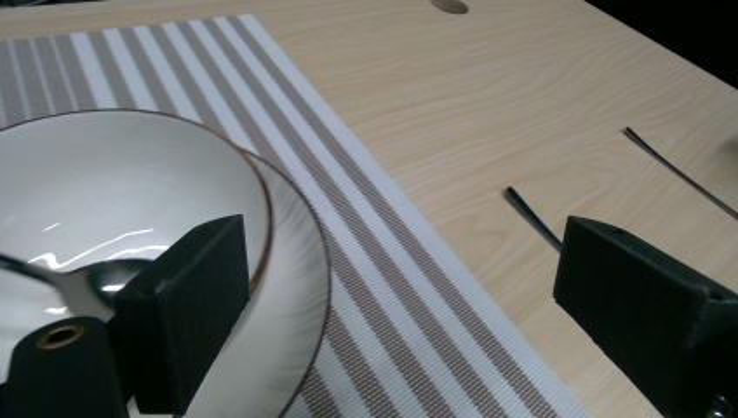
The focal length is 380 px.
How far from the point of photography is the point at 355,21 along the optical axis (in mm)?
396

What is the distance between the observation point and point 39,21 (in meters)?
0.304

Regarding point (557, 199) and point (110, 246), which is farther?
point (557, 199)

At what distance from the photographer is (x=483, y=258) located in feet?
0.778

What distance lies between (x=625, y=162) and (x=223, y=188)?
0.335 meters

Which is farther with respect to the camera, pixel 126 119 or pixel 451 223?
pixel 451 223

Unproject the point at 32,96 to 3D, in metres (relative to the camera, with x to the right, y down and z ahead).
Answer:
(-0.227, -0.076, 0.252)

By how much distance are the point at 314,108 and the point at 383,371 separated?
0.656 feet

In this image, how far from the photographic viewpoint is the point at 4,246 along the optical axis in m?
0.134

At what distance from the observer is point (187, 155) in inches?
6.33

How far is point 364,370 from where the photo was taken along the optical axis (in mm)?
183

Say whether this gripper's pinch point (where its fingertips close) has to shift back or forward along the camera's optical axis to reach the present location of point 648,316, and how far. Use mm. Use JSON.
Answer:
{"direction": "back", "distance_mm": 42}

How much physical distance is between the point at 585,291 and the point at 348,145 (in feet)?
0.697

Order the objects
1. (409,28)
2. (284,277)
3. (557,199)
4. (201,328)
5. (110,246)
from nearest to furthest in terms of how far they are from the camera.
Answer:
(201,328)
(110,246)
(284,277)
(557,199)
(409,28)

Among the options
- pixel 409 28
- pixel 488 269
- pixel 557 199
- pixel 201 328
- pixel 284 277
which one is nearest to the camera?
pixel 201 328

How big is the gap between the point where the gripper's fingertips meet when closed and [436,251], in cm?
12.6

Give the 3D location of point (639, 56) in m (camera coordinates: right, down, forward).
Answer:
(0.342, -0.193, 0.473)

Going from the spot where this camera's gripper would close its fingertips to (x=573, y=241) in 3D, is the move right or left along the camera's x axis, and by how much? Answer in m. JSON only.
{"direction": "right", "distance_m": 0.039}

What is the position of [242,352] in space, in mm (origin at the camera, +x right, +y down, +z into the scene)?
(-58, 66, 173)

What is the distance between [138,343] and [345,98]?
275mm

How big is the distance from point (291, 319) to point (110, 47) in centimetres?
27.8

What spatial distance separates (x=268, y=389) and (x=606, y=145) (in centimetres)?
34.3

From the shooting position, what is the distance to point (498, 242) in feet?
0.811

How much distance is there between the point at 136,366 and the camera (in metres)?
0.063

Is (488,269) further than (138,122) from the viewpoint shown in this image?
Yes

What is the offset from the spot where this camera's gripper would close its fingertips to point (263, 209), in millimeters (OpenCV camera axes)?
(-49, -7, 29)

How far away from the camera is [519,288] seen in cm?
22.9
